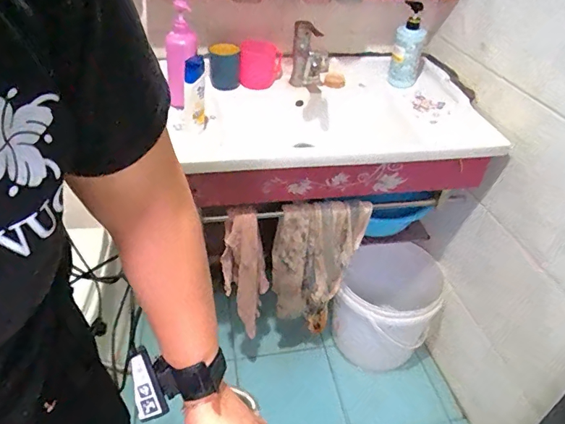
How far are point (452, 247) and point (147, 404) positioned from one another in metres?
1.013

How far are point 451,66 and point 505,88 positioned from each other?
0.222m

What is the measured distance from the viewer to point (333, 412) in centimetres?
125.1

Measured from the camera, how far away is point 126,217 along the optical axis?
1.163 ft

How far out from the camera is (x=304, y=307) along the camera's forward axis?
4.052ft

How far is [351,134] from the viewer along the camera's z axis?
44.34 inches

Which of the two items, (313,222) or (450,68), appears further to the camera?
(450,68)

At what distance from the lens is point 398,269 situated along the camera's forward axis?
140.9 centimetres

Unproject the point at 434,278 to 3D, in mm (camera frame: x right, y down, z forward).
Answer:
(458, 200, 1321)

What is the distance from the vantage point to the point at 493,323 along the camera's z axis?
1.160m

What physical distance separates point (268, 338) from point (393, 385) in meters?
0.417

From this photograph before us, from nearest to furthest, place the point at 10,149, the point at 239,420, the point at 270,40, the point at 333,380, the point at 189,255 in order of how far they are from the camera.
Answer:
the point at 10,149 < the point at 189,255 < the point at 239,420 < the point at 270,40 < the point at 333,380

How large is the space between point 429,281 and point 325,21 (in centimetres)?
80.8

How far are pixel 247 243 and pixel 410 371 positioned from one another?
71.3cm

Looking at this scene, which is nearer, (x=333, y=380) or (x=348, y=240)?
(x=348, y=240)

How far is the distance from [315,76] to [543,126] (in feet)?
1.659

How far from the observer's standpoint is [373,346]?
124.4 centimetres

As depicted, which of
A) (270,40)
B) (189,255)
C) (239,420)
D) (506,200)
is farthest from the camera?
(270,40)

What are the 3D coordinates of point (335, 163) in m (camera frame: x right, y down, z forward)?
(0.113, -0.103, 0.935)

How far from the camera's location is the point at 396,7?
1086 mm

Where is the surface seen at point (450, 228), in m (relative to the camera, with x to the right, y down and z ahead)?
(0.466, 0.045, 1.217)

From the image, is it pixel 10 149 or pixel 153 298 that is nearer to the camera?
pixel 10 149

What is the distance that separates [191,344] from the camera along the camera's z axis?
16.47 inches
